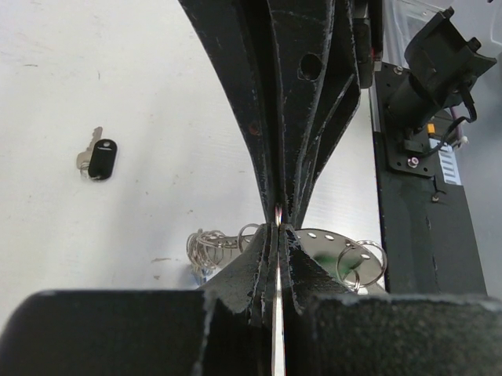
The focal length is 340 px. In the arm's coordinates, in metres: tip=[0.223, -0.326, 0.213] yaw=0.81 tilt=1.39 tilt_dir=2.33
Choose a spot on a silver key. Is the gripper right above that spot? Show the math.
Silver key: pixel (85, 156)
Where the gripper would land: (223, 310)
Error right in the picture ≈ -0.153 m
Error up in the picture ≈ 0.140 m
Picture right, in the arm's axes = (cos(yaw), sin(yaw)) = (cos(0.81), sin(0.81)) = (0.689, 0.724)
Picture up, in the arm's axes = (-sin(yaw), cos(yaw)) = (-0.724, 0.689)
Move = error right × picture right + error up × picture up = -0.153 × (0.689, 0.724) + 0.140 × (-0.724, 0.689) = (-0.207, -0.014) m
Goal = tip + move = (0.223, -0.326) + (-0.207, -0.014) = (0.016, -0.340) m
Distance to move = √((-0.207)² + (-0.014)²) = 0.207 m
Lined up (within 0.02 m)? 0.207 ≥ 0.02, so no
